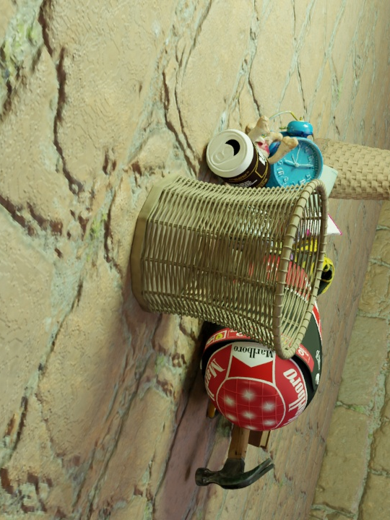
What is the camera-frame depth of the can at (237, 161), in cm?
100.2
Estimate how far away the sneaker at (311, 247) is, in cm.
153.9
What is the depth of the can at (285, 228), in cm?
132.4
